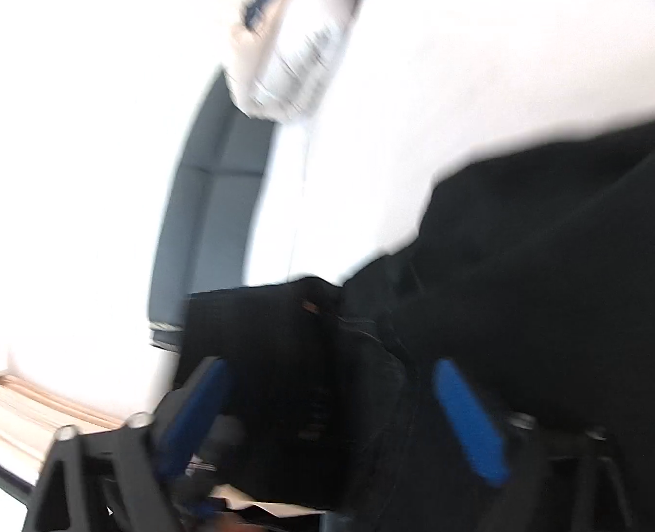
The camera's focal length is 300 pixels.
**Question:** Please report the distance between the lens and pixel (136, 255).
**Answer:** About 1.5 metres.

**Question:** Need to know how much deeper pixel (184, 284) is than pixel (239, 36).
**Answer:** About 0.7 metres.

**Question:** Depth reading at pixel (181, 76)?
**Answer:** About 1.6 metres.

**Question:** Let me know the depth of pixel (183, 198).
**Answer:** About 1.5 metres.

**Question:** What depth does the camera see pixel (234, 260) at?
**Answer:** About 1.5 metres.

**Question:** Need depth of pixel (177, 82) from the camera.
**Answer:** About 1.6 metres.

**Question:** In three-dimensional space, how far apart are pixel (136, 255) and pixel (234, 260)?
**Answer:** About 0.6 metres.

